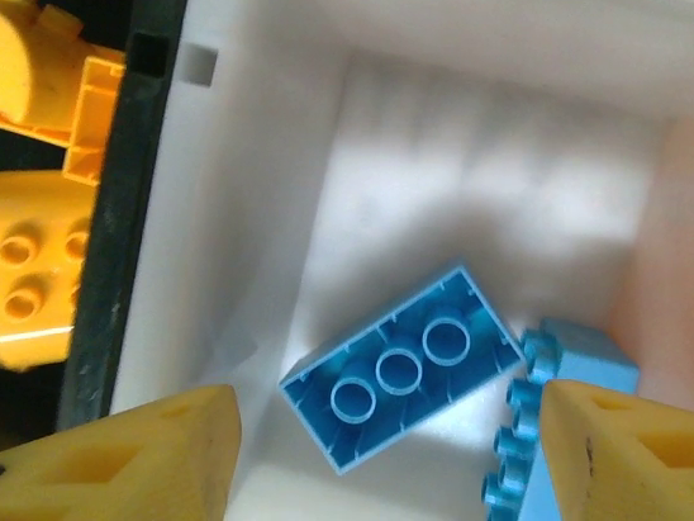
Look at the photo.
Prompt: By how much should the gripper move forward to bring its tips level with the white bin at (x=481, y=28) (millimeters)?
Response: 46 millimeters

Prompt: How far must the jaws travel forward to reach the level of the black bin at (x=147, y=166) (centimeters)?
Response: 1.2 centimeters

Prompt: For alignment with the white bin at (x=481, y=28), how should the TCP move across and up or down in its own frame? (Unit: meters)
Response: 0.021 meters right, then 0.063 meters up

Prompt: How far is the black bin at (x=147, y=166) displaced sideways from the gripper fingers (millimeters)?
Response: 42 millimeters left

